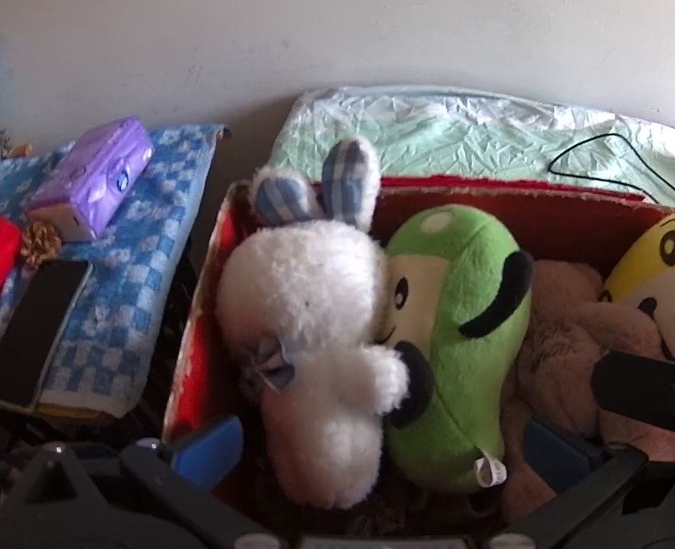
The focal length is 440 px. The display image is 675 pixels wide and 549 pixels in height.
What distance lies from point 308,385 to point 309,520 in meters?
0.095

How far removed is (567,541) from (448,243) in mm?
140

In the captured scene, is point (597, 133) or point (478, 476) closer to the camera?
point (478, 476)

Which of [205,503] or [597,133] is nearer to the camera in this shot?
[205,503]

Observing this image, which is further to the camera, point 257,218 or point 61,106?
point 61,106

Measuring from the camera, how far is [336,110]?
1.805 feet

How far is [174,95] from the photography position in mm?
618

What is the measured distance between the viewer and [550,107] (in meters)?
0.539

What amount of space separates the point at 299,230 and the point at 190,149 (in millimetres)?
414

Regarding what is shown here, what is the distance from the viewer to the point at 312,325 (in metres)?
0.162

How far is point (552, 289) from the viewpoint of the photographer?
0.209 m

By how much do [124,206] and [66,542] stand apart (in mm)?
484

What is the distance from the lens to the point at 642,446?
0.138 m

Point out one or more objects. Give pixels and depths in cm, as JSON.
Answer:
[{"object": "red box", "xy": [198, 309], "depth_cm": 17.2}, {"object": "blue checked cloth", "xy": [128, 251], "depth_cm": 41.0}, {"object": "brown plush", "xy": [560, 327], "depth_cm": 19.9}, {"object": "black phone", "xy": [35, 332], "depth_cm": 34.2}, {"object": "purple tissue pack", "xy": [93, 180], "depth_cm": 41.3}, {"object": "white rabbit", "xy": [309, 327], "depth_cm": 16.3}]

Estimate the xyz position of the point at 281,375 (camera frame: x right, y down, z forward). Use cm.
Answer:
(-2.3, 3.9, 16.9)

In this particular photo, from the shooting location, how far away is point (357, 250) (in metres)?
0.181

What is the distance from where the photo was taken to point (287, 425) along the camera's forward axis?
6.49 inches

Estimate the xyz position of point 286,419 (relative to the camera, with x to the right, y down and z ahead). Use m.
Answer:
(-0.021, 0.057, 0.166)
